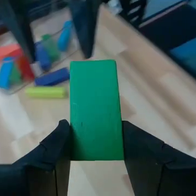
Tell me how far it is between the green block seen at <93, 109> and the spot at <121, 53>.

Estimated: 33.0 centimeters.

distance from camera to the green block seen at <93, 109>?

Depth: 10.1 centimeters.

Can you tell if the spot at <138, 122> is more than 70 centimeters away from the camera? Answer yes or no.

No

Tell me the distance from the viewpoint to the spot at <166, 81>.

Around 37.1 centimeters.

